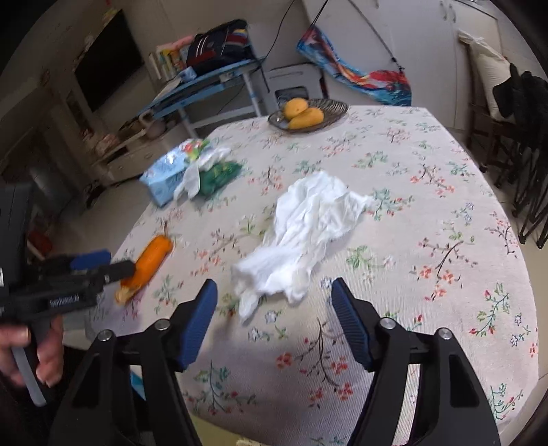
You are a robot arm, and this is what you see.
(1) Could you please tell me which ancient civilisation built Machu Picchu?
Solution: The Inca
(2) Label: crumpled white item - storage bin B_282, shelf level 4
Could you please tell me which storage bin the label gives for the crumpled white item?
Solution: B_282
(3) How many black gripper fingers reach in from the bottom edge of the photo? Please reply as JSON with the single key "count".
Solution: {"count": 2}
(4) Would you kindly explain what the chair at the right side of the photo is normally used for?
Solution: It is normally used for sitting on.
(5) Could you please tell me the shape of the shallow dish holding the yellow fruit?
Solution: Round
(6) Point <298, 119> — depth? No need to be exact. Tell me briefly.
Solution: It's 0.31 meters away.
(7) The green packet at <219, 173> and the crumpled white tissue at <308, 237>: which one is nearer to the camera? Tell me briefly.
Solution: The crumpled white tissue, it seems.
